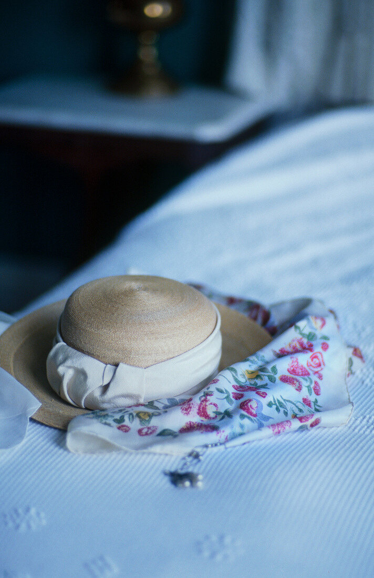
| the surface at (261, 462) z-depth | 33 inches |
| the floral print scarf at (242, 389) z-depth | 36 inches |
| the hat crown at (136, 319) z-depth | 34 inches |
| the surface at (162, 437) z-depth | 33 inches |
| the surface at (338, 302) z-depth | 48 inches |
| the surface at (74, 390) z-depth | 34 inches |
